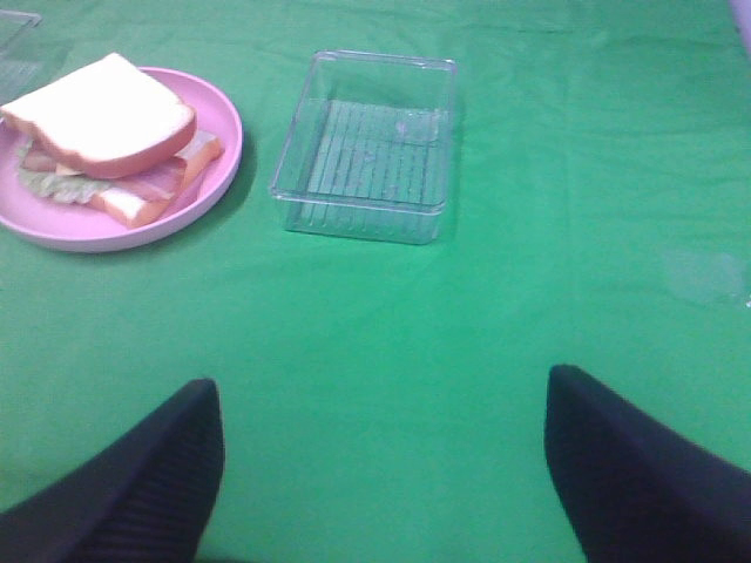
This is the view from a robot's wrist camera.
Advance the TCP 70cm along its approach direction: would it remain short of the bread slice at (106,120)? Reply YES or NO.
NO

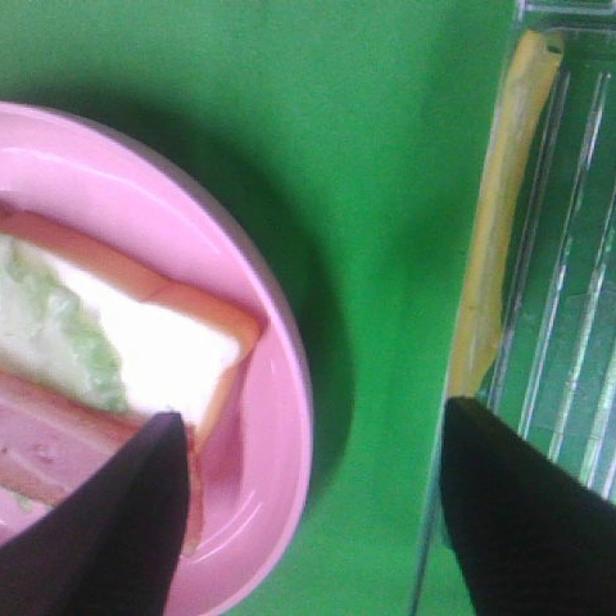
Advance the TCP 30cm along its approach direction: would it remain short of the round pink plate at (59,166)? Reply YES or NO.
NO

